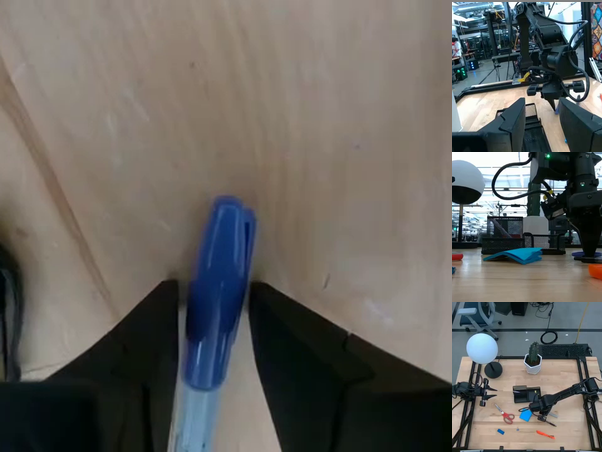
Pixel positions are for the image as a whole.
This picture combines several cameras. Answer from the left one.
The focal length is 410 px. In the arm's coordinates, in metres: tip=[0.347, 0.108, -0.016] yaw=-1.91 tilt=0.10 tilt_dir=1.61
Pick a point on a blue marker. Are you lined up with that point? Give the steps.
Blue marker: pixel (211, 301)
Spot straight below the gripper: (212, 296)
Gap right in the image ≈ -0.001 m
Gap up in the image ≈ 0.006 m
Image right, in the arm's axes = (cos(yaw), sin(yaw)) = (cos(-1.91), sin(-1.91)) = (-0.333, -0.943)
Image up, in the arm's axes = (-sin(yaw), cos(yaw)) = (0.943, -0.333)
Move = gap right × image right + gap up × image up = -0.001 × (-0.333, -0.943) + 0.006 × (0.943, -0.333) = (0.006, -0.001) m
New position = tip + move = (0.347, 0.108) + (0.006, -0.001) = (0.353, 0.107) m
Length of the move = √(0.006² + (-0.001)²) = 0.006 m
Lined up (within 0.02 m)? 0.006 < 0.02, so yes
